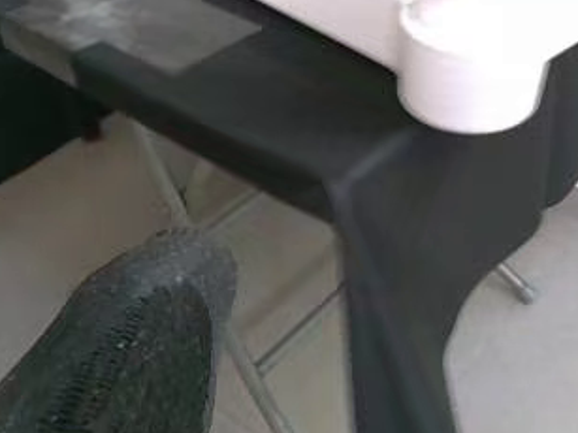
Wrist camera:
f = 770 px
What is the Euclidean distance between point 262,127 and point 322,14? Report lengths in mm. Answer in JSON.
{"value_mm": 77}
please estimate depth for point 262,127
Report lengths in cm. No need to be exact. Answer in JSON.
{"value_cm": 32}
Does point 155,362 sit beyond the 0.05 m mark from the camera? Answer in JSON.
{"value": true}
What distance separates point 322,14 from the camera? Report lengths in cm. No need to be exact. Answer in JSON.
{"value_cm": 37}
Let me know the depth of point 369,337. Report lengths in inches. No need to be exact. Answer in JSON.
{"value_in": 12}
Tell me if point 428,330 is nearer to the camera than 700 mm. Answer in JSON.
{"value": true}
